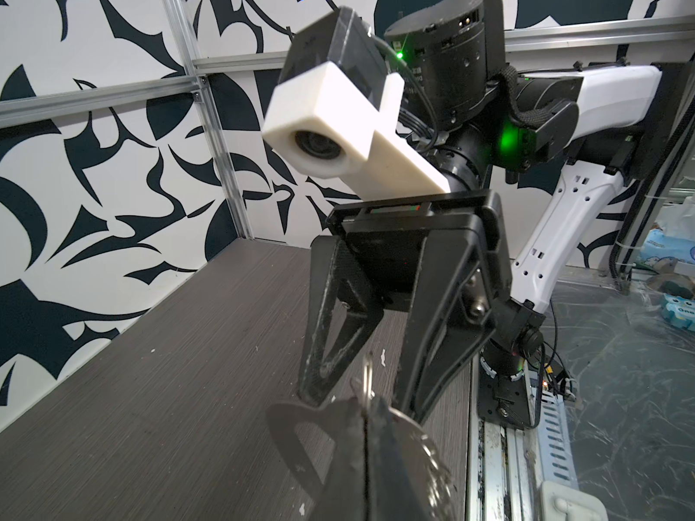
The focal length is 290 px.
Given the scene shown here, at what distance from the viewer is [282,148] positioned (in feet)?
0.354

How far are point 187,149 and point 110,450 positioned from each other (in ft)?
2.053

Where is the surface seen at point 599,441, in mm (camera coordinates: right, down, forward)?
(345, 231, 386)

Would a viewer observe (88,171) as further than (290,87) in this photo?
Yes

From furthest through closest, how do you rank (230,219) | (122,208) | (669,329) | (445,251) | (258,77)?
(230,219)
(258,77)
(122,208)
(669,329)
(445,251)

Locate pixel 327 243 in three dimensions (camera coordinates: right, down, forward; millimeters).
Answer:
(-10, -9, 163)

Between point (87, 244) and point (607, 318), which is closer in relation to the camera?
point (607, 318)

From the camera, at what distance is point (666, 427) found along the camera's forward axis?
1.269 ft

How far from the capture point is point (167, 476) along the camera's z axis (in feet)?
1.407

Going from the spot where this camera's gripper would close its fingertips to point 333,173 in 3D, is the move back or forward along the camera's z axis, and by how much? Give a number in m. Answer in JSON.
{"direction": "forward", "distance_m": 0.020}

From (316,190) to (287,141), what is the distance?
0.734 m

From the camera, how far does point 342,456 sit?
68 millimetres

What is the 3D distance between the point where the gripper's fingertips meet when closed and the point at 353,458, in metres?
0.029

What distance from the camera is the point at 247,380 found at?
0.534 meters

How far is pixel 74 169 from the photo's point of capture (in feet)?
1.904

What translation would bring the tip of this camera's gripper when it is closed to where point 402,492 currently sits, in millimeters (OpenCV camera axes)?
(6, -4, -37)

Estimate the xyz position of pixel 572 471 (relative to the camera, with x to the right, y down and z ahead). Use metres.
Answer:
(0.289, 0.253, 0.366)

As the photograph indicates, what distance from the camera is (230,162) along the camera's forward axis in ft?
2.885

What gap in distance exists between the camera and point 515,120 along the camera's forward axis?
19.5cm

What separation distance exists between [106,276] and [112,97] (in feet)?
1.129

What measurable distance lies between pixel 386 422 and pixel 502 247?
98mm

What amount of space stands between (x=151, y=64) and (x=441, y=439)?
907 millimetres

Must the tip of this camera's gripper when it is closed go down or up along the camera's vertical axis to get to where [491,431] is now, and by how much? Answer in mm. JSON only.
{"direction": "down", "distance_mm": 183}

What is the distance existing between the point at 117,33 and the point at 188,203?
1.165 feet

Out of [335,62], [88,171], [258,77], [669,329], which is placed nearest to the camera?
[335,62]

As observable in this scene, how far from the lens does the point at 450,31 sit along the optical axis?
0.145 metres

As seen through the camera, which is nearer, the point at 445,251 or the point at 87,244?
the point at 445,251
